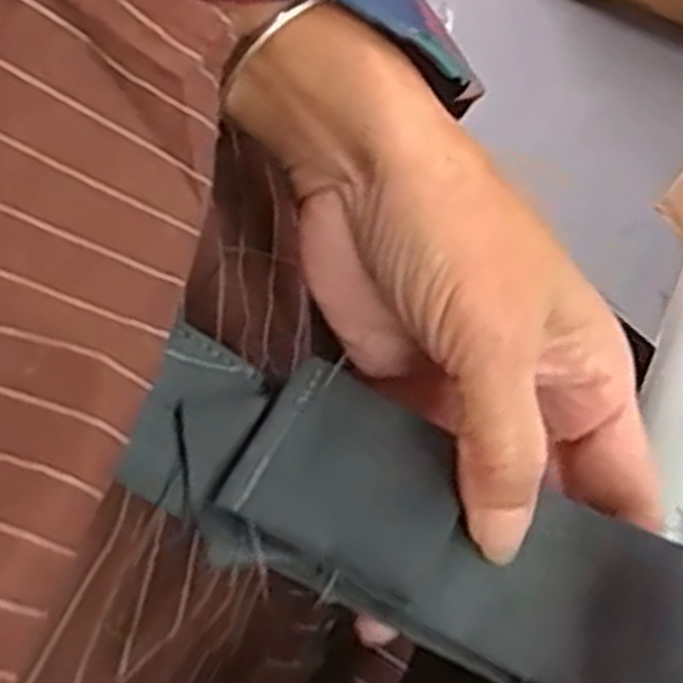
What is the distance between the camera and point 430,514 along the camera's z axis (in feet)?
0.86

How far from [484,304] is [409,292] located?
0.02 metres

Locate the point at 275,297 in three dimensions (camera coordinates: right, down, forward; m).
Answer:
(-0.021, -0.014, 0.343)

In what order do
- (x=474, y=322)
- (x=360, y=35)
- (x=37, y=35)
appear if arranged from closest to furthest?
(x=37, y=35) → (x=474, y=322) → (x=360, y=35)

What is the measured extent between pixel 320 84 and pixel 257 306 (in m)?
0.09

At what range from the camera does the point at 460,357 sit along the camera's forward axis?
0.806ft

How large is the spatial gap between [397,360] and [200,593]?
85 mm

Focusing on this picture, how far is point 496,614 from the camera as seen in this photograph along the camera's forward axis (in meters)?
0.26

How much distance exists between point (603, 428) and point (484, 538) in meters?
0.04

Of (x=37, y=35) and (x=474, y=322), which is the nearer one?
(x=37, y=35)

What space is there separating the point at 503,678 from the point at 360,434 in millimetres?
66

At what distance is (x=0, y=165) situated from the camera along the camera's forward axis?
0.20 metres

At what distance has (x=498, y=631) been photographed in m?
0.26

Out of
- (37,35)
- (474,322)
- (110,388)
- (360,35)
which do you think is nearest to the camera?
(37,35)

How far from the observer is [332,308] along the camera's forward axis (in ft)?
0.94

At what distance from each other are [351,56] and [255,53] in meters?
0.03

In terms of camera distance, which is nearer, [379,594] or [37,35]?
[37,35]

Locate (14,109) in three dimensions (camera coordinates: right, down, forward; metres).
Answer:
(-0.059, -0.042, 0.194)

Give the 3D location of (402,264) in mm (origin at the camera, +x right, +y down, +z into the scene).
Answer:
(15, -19, 254)

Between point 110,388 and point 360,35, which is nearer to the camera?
point 110,388

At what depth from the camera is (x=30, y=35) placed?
187 mm

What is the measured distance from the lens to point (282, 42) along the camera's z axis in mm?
276

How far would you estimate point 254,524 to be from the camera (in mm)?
256
